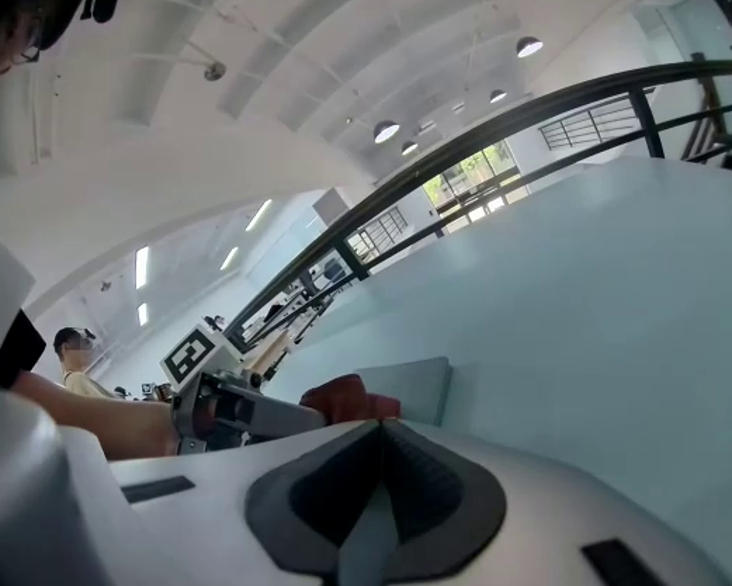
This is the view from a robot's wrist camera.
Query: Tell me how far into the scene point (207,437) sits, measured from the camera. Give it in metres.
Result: ~0.152m.
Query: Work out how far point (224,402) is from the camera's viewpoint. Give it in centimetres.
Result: ~16.4cm.
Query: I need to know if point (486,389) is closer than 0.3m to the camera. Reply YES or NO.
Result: YES.
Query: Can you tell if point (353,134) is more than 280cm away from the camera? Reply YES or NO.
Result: YES.
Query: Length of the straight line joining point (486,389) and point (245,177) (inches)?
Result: ~137.2in.
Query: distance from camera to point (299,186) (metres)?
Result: ~3.550m.
